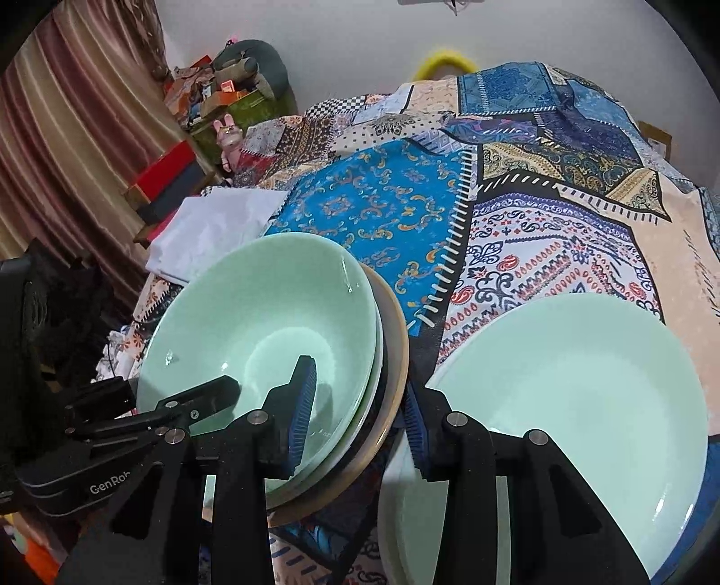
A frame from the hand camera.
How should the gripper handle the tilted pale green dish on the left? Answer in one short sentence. Grip its rim gently and keep it steady so it doesn't slip.
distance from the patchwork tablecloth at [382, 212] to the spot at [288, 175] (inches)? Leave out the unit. 20.8
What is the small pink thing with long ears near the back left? a toy rabbit
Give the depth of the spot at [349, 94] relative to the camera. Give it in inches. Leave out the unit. 50.9
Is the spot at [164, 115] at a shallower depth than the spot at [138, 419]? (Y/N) N
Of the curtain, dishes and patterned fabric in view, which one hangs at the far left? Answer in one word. Curtain
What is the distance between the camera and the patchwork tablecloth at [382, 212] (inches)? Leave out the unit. 10.1
